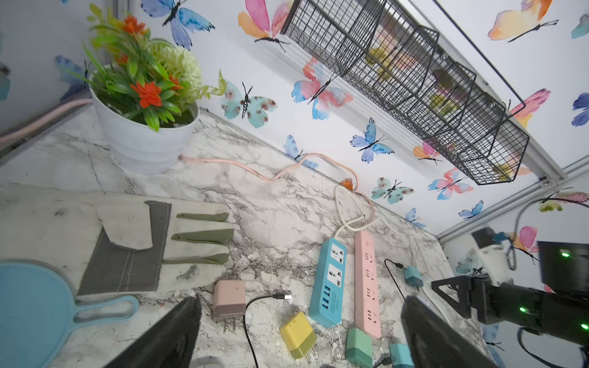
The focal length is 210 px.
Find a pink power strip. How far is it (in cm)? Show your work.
Location: (367, 281)
Edges: (361, 230), (368, 335)
Size in pixels = √((368 - 361)² + (335 - 230)²) = 105 px
Physical size ≈ 21.9 cm
Depth = focal length · physical size / size in pixels = 210 · 21.9 / 105 = 43.8 cm
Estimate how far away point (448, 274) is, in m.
0.717
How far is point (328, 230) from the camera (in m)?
0.514
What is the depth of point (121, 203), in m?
0.298
